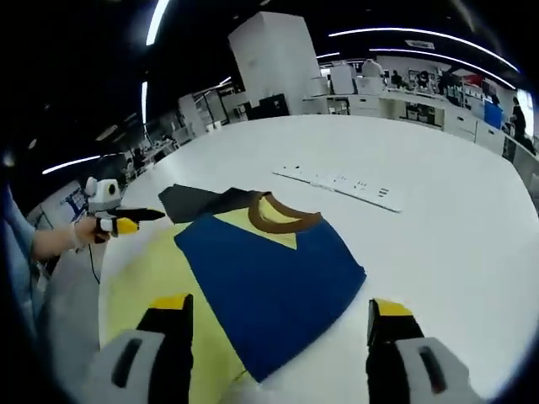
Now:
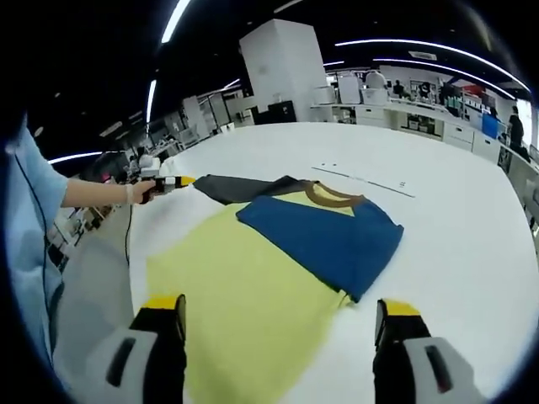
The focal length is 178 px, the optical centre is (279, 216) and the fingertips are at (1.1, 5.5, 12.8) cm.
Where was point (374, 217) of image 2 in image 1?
[324, 250]
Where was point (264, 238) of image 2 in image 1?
[191, 271]
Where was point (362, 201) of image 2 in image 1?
[316, 223]
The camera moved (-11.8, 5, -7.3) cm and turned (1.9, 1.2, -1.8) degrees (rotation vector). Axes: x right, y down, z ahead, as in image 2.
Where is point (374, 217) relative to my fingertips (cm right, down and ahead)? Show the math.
In image 1: (324, 250)
Lens distortion: too large to triangulate
Estimated depth ≈ 28.1 cm
Right of the camera ≈ 16.7 cm
Down from the camera ≈ 0.3 cm
From the fingertips = (right, down, depth) − fingertips = (16.7, 0.3, 28.1) − (1.1, 5.5, 12.8) = (15.6, -5.2, 15.3) cm
Would closing now pinch that exact spot? no
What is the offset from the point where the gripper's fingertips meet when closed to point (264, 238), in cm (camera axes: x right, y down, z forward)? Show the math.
In image 1: (191, 271)
Lens distortion: too large to triangulate
Estimated depth ≈ 30.8 cm
Right of the camera ≈ -2.5 cm
Down from the camera ≈ 4.0 cm
From the fingertips = (right, down, depth) − fingertips = (-2.5, 4.0, 30.8) − (1.1, 5.5, 12.8) = (-3.6, -1.5, 18.0) cm
Would closing now pinch that exact spot? no
